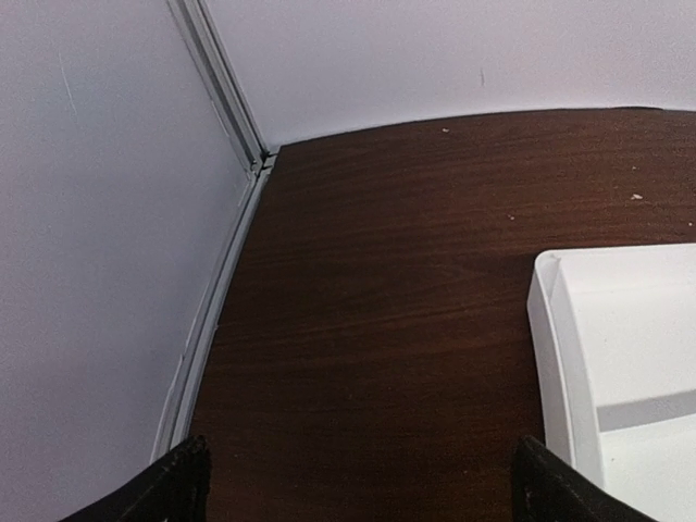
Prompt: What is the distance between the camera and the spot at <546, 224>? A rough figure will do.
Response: The spot at <546, 224> sits about 26 cm away.

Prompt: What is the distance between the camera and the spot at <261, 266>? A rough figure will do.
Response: The spot at <261, 266> sits about 30 cm away.

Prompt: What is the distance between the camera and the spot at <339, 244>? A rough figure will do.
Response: The spot at <339, 244> sits about 29 cm away.

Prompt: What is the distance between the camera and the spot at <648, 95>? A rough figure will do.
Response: The spot at <648, 95> sits about 35 cm away.

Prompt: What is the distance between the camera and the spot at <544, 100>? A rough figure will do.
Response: The spot at <544, 100> sits about 39 cm away.

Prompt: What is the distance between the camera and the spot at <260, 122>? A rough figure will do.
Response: The spot at <260, 122> sits about 45 cm away.

